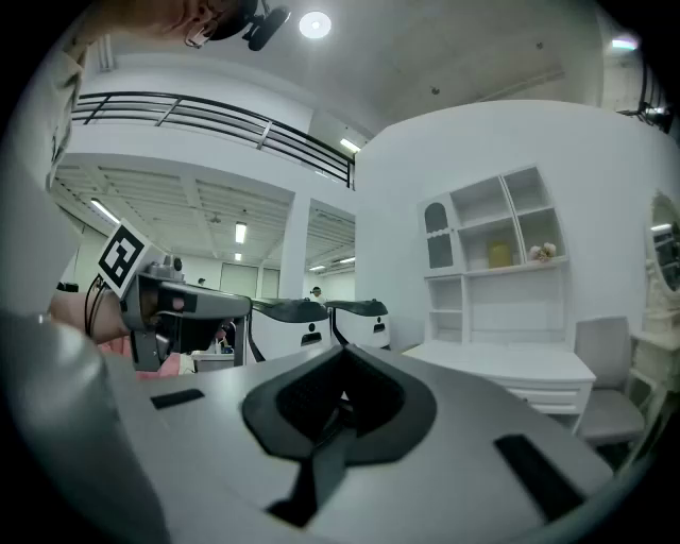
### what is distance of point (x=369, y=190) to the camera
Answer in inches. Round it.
90 in from the camera.

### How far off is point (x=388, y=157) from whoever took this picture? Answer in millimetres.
The depth is 2021 mm.

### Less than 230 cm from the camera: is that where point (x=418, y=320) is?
Yes

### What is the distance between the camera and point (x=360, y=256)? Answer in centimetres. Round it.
Depth: 226 cm.

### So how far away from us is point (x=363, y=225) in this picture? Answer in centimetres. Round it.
Its depth is about 228 cm.

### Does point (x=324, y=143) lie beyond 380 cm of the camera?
No

